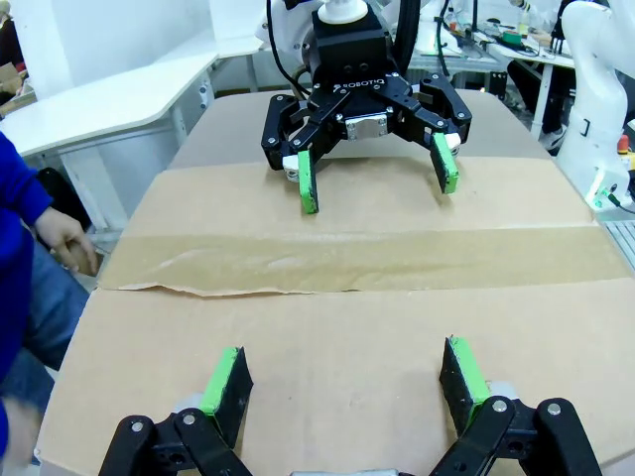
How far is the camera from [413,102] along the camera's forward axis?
0.241 metres

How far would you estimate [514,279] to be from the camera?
0.593ft

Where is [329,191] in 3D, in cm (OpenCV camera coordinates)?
(0.9, -3.6, 25.1)

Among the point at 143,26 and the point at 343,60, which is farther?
the point at 143,26

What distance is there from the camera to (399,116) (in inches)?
9.97

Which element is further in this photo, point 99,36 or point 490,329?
point 99,36

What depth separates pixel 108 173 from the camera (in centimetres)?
159.1

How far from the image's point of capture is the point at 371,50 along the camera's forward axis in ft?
0.766

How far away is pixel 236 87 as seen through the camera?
2.821 m

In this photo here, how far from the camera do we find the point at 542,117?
151.0 centimetres

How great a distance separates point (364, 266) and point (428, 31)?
1.630 metres

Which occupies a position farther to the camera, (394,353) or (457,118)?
(457,118)

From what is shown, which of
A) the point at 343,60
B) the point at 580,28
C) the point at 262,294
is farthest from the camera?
the point at 580,28

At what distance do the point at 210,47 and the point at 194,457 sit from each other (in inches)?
78.05

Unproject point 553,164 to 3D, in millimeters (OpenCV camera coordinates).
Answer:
(206, -69, 263)

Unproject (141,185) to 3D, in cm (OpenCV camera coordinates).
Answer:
(-94.5, -30.8, 176.3)

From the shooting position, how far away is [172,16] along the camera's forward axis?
2.011 metres

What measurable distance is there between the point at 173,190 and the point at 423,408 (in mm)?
236

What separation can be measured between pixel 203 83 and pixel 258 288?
155.3cm

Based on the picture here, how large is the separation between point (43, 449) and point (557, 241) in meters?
0.320

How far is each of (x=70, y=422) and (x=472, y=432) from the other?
17.6cm

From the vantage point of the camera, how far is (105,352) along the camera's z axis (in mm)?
164

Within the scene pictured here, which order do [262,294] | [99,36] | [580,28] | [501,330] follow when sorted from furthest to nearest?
[99,36] > [580,28] > [262,294] > [501,330]
